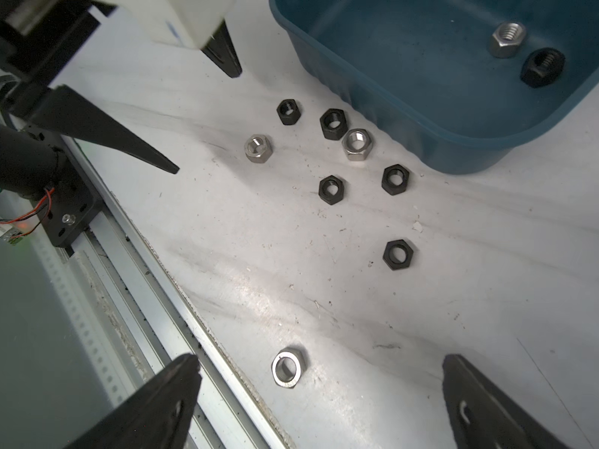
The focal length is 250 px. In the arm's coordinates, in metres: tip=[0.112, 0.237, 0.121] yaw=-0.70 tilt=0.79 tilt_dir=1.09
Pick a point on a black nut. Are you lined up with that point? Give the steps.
Black nut: at (543, 66)
Where the gripper would land if it went straight down: (352, 338)
Gap right in the image ~ 0.161 m
Gap up in the image ~ 0.195 m
Image right, in the arm's axes = (cos(yaw), sin(yaw)) = (cos(-0.70), sin(-0.70)) = (0.765, -0.644)
Image up, in the arm's axes = (-sin(yaw), cos(yaw)) = (0.644, 0.765)
Move = gap right * image right + gap up * image up = 0.161 * (0.765, -0.644) + 0.195 * (0.644, 0.765) = (0.249, 0.045) m
Target = tip + move = (0.112, 0.237) + (0.249, 0.045) = (0.361, 0.282) m
Length of the move = sqrt(0.249**2 + 0.045**2) = 0.253 m
Lined up (within 0.02 m)? 0.253 >= 0.02, so no
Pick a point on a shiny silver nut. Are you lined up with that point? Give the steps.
Shiny silver nut: at (508, 36)
Where the gripper would land if it went straight down: (352, 338)
Gap right in the image ~ 0.145 m
Gap up in the image ~ 0.233 m
Image right, in the arm's axes = (cos(yaw), sin(yaw)) = (cos(-0.70), sin(-0.70)) = (0.765, -0.644)
Image up, in the arm's axes = (-sin(yaw), cos(yaw)) = (0.644, 0.765)
Move = gap right * image right + gap up * image up = 0.145 * (0.765, -0.644) + 0.233 * (0.644, 0.765) = (0.261, 0.085) m
Target = tip + move = (0.112, 0.237) + (0.261, 0.085) = (0.373, 0.322) m
Length of the move = sqrt(0.261**2 + 0.085**2) = 0.274 m
Lined up (within 0.02 m)? 0.274 >= 0.02, so no
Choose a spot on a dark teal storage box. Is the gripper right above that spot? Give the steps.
Dark teal storage box: at (401, 57)
Where the gripper would land if it went straight down: (352, 338)
Gap right in the image ~ 0.056 m
Gap up in the image ~ 0.239 m
Image right, in the arm's axes = (cos(yaw), sin(yaw)) = (cos(-0.70), sin(-0.70)) = (0.765, -0.644)
Image up, in the arm's axes = (-sin(yaw), cos(yaw)) = (0.644, 0.765)
Move = gap right * image right + gap up * image up = 0.056 * (0.765, -0.644) + 0.239 * (0.644, 0.765) = (0.197, 0.147) m
Target = tip + move = (0.112, 0.237) + (0.197, 0.147) = (0.309, 0.384) m
Length of the move = sqrt(0.197**2 + 0.147**2) = 0.246 m
Lined up (within 0.02 m)? 0.246 >= 0.02, so no
